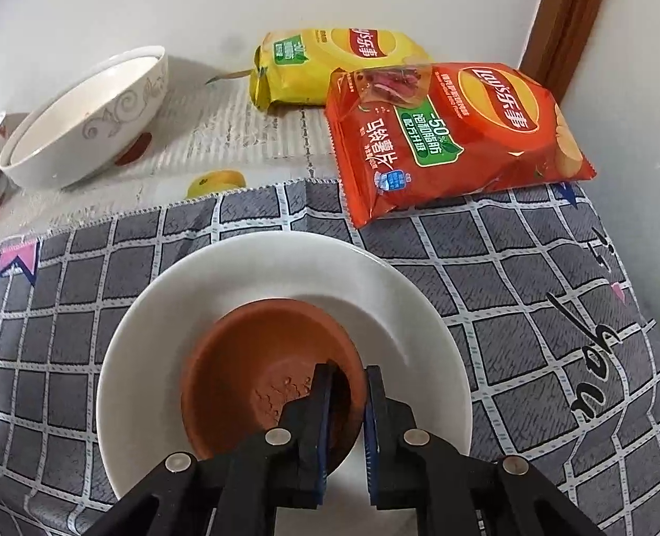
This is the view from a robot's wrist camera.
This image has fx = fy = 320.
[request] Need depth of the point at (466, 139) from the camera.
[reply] Approximately 6.5 inches
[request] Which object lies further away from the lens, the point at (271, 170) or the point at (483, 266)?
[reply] The point at (271, 170)
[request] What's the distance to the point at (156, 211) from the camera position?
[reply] Approximately 7.5 inches
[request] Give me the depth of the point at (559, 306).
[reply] Approximately 6.2 inches
